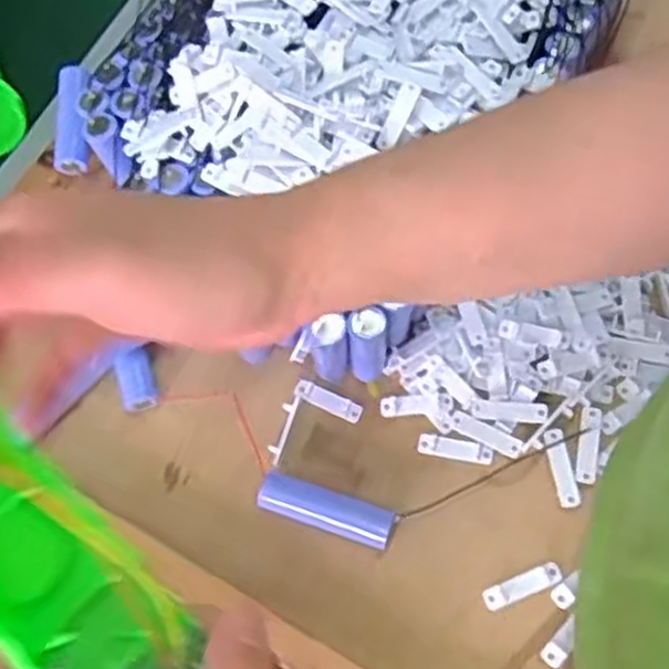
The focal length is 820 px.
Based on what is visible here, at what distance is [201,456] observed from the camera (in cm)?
43.7

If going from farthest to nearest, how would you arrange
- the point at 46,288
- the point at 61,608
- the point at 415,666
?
the point at 415,666 → the point at 61,608 → the point at 46,288

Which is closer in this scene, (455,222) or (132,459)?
(455,222)

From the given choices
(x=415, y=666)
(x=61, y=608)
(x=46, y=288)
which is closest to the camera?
(x=46, y=288)

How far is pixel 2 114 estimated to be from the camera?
0.538 meters

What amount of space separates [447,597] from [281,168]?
0.723ft

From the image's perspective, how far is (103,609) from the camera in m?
0.249

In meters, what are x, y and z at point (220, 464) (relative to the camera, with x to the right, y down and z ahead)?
(-0.059, 0.068, 0.436)

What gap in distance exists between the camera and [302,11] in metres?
0.428

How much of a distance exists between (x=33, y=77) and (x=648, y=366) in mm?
987

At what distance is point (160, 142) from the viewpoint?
0.411m

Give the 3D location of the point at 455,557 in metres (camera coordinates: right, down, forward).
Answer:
(0.059, 0.108, 0.402)

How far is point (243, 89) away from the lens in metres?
0.396

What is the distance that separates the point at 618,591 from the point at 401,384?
16.0 centimetres

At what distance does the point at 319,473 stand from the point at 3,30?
924 mm

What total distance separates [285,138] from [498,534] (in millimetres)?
217

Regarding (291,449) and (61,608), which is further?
(291,449)

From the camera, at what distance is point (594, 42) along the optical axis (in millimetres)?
413

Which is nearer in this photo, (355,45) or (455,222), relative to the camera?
(455,222)

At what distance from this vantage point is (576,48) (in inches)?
16.20

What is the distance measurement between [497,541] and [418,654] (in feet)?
0.207

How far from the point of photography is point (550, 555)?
0.392 m

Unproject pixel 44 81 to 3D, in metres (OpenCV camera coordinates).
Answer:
(-0.400, -0.351, 1.125)
